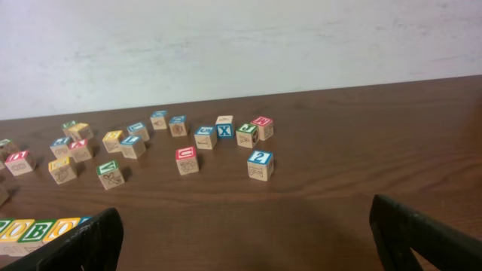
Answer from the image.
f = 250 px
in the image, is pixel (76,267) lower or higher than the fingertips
Pixel (76,267) is lower in the image.

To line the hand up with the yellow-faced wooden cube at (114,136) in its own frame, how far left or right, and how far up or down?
Shift 235 mm left and 122 mm down.

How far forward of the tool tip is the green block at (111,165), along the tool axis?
248 mm.

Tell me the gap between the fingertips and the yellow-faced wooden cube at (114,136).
Looks like 432 mm.

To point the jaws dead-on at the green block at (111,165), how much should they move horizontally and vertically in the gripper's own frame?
You'd move 199 mm left and 129 mm down.

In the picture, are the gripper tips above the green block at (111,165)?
No.

